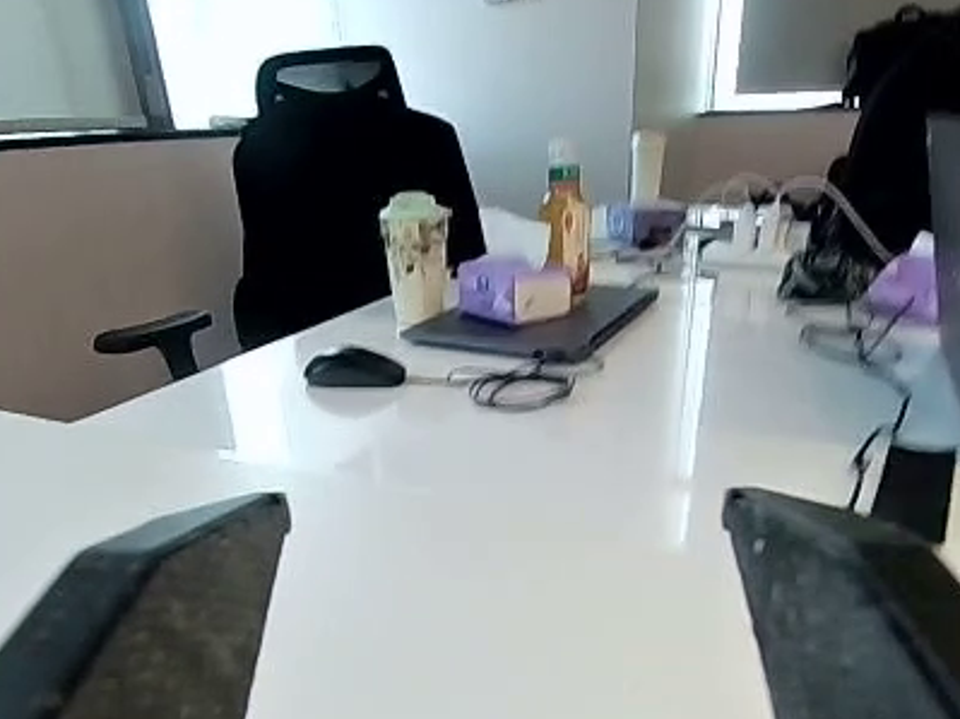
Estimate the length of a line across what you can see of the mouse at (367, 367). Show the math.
Real span ~ 9.8 cm
Edge pixels: (309, 365), (405, 369)
Span in the image = sqrt((405 - 309)**2 + (369 - 365)**2) = 96 px
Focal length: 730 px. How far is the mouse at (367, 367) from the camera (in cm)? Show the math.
Depth = focal length * real span / span in the image = 730 * 9.8 / 96 = 74.5 cm
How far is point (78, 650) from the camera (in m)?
0.06
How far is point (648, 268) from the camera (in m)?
1.22
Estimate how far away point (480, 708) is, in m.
0.34
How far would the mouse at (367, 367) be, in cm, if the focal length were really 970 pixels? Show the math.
Depth = focal length * real span / span in the image = 970 * 9.8 / 96 = 99.0 cm
